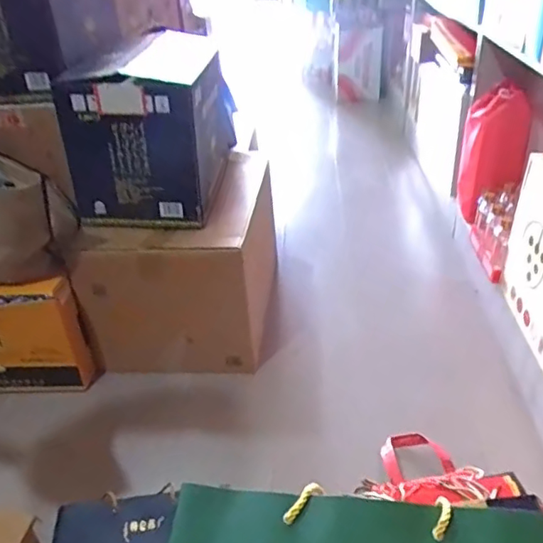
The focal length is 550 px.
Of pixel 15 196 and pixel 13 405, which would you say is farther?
pixel 13 405

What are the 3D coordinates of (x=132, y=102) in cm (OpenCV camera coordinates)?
(-24.6, -29.9, 97.4)

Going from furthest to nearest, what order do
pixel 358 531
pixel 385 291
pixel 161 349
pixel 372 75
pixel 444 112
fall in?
pixel 372 75
pixel 444 112
pixel 385 291
pixel 161 349
pixel 358 531

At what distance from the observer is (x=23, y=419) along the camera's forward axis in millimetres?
1345

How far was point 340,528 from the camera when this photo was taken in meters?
0.44

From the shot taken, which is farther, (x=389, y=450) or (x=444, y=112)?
(x=444, y=112)

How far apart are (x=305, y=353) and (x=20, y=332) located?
1.963 ft

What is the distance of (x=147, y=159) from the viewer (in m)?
1.05

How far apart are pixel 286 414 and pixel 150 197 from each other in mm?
513

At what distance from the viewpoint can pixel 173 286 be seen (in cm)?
118.8

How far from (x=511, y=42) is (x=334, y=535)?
1.15m

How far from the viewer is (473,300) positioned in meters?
1.44

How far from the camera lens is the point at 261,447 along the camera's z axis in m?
1.08

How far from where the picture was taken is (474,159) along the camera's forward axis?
4.694 ft

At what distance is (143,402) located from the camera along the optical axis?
118.2cm

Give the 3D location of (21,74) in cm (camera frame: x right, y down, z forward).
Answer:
(-44.7, -35.3, 98.2)

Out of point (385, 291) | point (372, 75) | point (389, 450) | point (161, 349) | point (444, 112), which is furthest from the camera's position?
point (372, 75)

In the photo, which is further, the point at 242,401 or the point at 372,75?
the point at 372,75

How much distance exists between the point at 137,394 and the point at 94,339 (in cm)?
15.1

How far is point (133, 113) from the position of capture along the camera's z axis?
991mm

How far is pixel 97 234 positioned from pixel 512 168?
1038mm

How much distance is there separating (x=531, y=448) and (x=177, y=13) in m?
1.65

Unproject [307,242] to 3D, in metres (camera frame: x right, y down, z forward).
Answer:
(0.110, -0.090, 1.679)
